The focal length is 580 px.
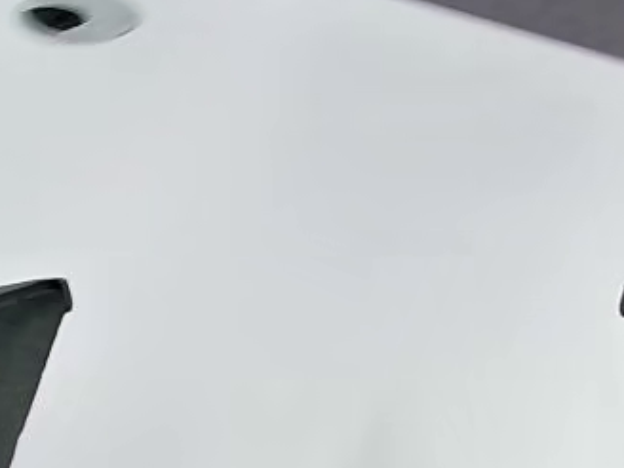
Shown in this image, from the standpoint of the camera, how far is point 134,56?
1.037 feet

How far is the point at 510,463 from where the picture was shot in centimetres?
17.4

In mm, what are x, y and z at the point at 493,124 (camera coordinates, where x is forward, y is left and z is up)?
(303, -96, 58)

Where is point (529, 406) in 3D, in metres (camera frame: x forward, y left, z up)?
(0.188, -0.073, -0.058)

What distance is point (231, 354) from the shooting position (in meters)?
0.194

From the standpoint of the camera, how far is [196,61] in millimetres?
318

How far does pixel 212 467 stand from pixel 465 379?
88 millimetres

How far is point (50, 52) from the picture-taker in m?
0.309

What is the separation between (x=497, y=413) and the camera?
185 mm

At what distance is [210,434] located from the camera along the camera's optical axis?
17.4 centimetres

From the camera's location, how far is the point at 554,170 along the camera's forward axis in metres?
0.279

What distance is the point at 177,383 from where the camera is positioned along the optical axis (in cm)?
18.5

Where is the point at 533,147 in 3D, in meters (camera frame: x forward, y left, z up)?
(0.291, -0.114, 0.044)
